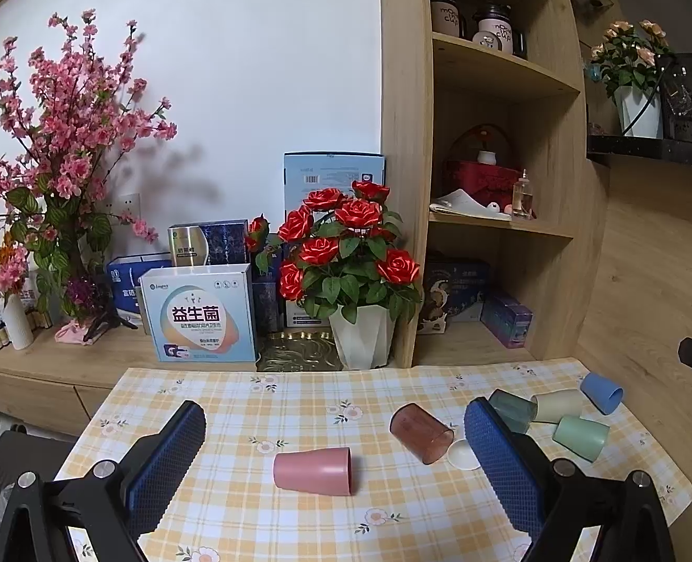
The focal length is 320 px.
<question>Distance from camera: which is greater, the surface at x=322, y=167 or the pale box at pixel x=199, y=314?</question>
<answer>the surface at x=322, y=167</answer>
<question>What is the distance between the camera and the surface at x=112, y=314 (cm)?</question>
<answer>86.5 centimeters</answer>
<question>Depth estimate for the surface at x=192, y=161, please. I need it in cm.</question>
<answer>85.2 centimeters</answer>
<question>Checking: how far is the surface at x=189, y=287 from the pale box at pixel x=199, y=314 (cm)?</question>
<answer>7.2 centimeters</answer>
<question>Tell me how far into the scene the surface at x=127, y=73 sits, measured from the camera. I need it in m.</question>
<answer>0.701 meters</answer>
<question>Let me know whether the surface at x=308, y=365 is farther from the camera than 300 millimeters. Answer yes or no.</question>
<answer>yes</answer>
